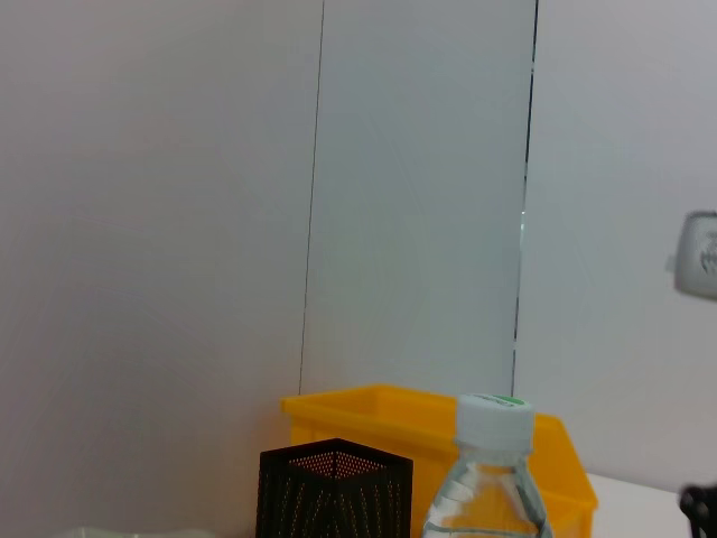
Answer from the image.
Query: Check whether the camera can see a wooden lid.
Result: no
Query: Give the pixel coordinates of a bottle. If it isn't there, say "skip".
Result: (492,476)
